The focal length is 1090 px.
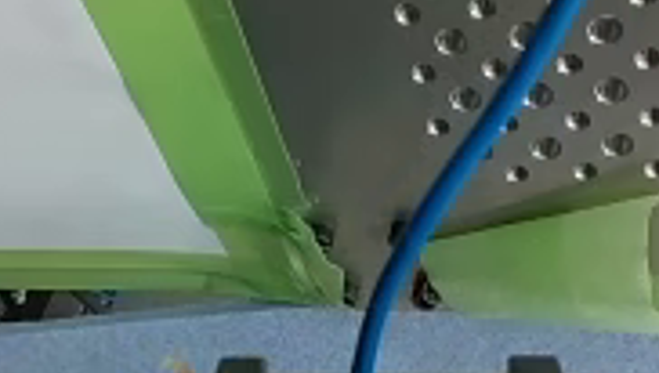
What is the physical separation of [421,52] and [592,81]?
47mm

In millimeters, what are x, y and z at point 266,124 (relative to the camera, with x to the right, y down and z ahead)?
(-20, -19, 340)

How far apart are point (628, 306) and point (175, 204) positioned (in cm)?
15.8

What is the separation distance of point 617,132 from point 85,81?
0.16 m

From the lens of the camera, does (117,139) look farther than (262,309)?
No

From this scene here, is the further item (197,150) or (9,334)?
(9,334)

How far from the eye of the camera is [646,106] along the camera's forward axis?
0.30m

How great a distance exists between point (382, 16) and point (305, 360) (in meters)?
0.17

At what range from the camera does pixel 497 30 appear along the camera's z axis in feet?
0.96

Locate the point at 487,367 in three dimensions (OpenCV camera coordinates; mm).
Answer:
(60, 69, 408)

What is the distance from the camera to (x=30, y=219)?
0.41m

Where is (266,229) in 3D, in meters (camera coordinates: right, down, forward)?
(-0.022, 0.015, 0.379)

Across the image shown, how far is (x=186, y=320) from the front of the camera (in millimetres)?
421

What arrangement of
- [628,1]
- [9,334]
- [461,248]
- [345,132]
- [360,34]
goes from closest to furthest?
1. [628,1]
2. [360,34]
3. [345,132]
4. [461,248]
5. [9,334]

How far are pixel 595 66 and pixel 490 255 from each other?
8.2 cm

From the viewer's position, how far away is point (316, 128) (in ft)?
1.10

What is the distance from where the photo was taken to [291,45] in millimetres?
313

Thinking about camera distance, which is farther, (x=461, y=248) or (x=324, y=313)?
(x=324, y=313)

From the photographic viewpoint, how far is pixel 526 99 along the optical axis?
0.31 m

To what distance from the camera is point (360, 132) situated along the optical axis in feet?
1.09

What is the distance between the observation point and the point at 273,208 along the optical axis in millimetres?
370

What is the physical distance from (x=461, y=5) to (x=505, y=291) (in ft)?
0.36

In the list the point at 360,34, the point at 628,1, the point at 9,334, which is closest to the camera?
the point at 628,1
